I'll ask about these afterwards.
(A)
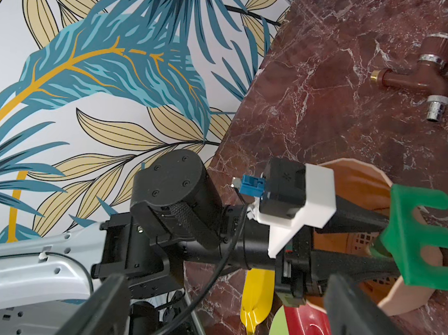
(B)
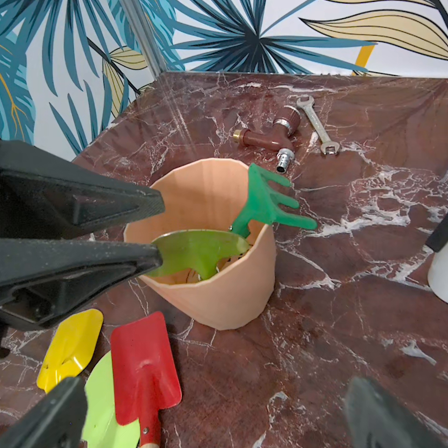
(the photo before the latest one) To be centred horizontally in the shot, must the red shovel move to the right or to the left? left
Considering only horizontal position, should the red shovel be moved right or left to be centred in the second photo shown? right
